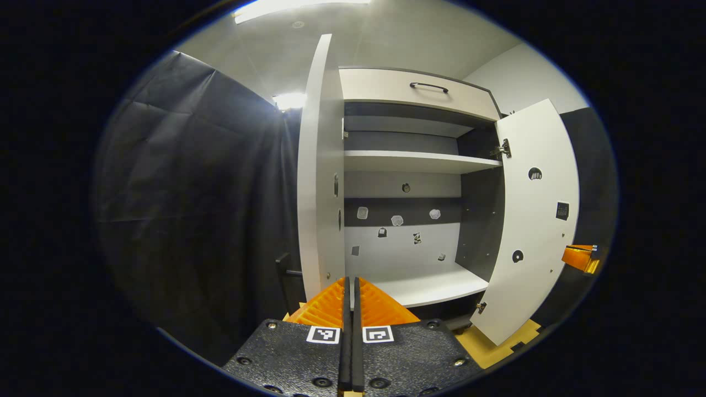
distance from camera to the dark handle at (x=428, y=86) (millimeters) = 333
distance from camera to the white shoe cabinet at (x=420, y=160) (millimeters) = 400
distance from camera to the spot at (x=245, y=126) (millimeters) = 587
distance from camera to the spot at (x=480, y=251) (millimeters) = 461
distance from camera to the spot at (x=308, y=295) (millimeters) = 121
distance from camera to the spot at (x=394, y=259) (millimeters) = 641
